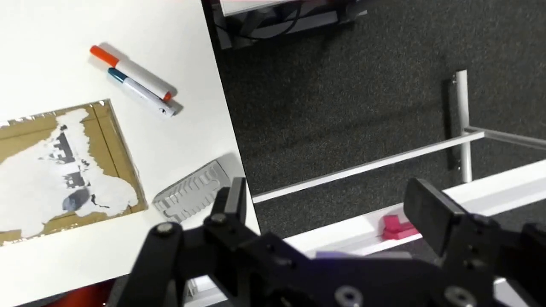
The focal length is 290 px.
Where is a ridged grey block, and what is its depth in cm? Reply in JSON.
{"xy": [193, 192], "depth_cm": 50.5}
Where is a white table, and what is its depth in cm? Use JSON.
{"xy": [183, 140], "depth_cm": 53.6}
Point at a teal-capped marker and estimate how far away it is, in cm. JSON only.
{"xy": [147, 94], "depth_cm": 49.3}
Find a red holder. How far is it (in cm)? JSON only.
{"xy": [398, 228], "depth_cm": 69.5}
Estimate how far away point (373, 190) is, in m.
1.482
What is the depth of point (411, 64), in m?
1.349
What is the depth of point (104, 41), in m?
0.478
